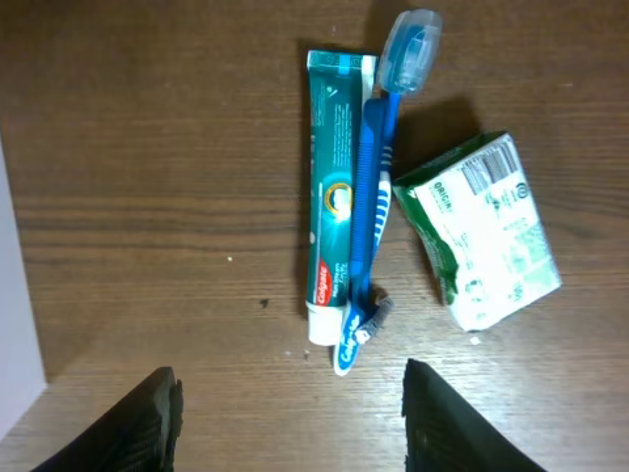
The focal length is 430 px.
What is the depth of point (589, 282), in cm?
24.0
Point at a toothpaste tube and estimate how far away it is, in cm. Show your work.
Pixel: (341, 72)
Edge pixels: (309, 326), (342, 53)
Span in the image = √((342 - 309)² + (326 - 53)²) = 275 px
Physical span ≈ 13.8 cm
Distance from the camera = focal length × physical span / span in the image = 430 × 13.8 / 275 = 21.6 cm
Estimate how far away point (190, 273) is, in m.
0.233
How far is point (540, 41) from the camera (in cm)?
21.1
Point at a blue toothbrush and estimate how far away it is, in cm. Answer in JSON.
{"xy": [405, 63], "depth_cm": 19.1}
